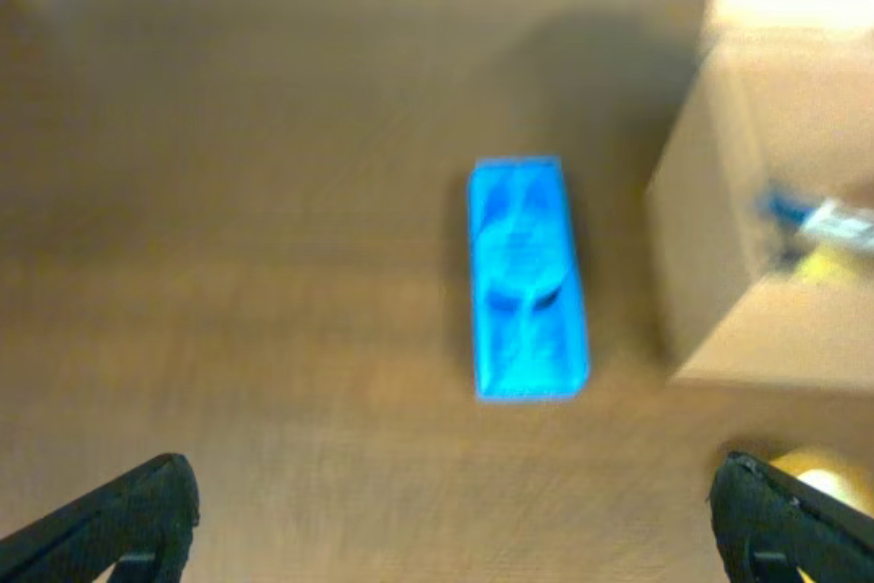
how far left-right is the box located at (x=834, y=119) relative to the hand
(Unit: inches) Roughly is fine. right by 8 inches
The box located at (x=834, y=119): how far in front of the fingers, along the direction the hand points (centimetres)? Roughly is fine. about 23 centimetres
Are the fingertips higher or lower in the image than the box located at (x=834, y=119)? lower
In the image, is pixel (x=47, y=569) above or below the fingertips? below
